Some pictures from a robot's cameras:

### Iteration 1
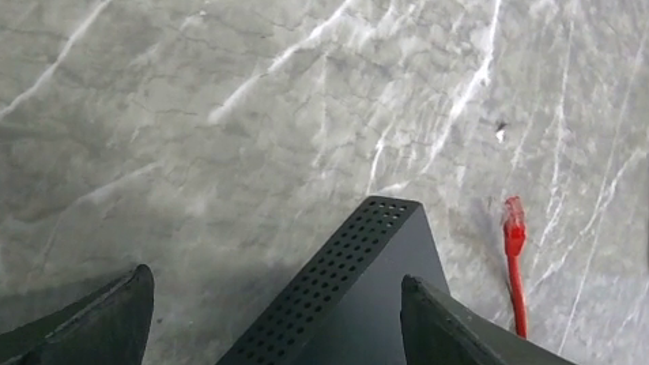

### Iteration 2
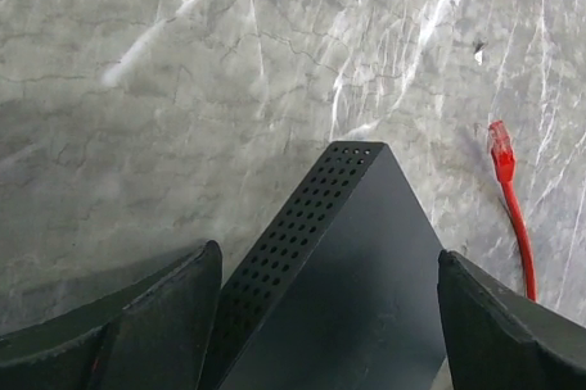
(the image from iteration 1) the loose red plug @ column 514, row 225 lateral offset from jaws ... 12 cm to the right
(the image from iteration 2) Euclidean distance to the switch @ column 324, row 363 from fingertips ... 4 cm
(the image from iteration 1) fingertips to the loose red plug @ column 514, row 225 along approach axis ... 10 cm
